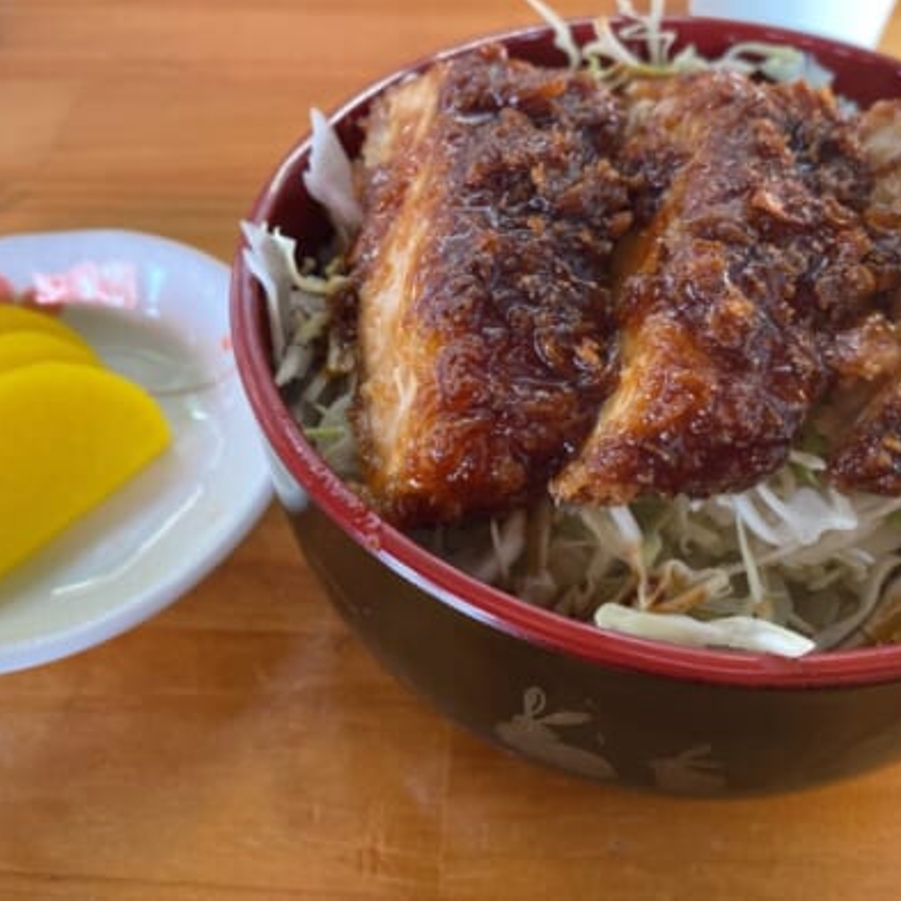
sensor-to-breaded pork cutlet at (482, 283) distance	0.248 m
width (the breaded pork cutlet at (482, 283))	0.040 m
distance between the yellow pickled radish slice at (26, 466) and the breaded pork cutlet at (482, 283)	0.106 m
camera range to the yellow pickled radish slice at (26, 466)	0.306 m
